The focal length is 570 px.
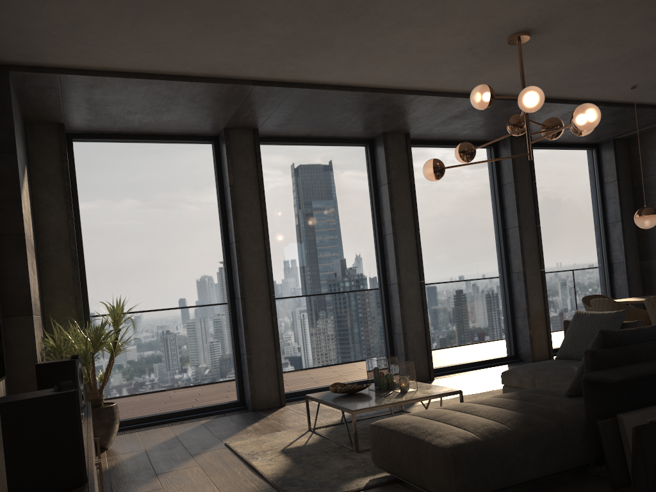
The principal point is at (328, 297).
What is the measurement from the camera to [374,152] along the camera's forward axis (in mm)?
6941

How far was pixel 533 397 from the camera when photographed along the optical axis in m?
3.43

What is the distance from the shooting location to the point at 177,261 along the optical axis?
19.7ft

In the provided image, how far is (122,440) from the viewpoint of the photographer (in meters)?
5.19

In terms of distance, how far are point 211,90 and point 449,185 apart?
3.63 m

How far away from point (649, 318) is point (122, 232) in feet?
17.6

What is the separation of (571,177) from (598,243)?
1076 mm

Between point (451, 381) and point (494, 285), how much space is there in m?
1.75

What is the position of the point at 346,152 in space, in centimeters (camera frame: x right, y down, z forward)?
(22, -176, 685)

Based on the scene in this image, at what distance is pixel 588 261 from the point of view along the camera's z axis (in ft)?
27.4

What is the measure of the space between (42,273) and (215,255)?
1711 mm

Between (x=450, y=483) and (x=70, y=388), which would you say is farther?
(x=450, y=483)

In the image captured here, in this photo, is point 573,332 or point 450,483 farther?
point 573,332

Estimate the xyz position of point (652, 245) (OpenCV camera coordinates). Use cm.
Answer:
(468, -76, 817)

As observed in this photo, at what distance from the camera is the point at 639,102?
22.0 ft

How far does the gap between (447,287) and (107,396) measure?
427 centimetres

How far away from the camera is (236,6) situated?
3.68 metres

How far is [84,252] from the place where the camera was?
566cm

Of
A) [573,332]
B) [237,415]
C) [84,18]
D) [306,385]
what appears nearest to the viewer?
[84,18]

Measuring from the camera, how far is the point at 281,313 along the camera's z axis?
6449 millimetres

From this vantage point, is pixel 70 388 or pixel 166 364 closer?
pixel 70 388

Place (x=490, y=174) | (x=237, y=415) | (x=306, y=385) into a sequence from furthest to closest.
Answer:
(x=490, y=174), (x=306, y=385), (x=237, y=415)

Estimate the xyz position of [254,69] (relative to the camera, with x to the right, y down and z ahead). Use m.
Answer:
(-0.61, -1.89, 4.69)
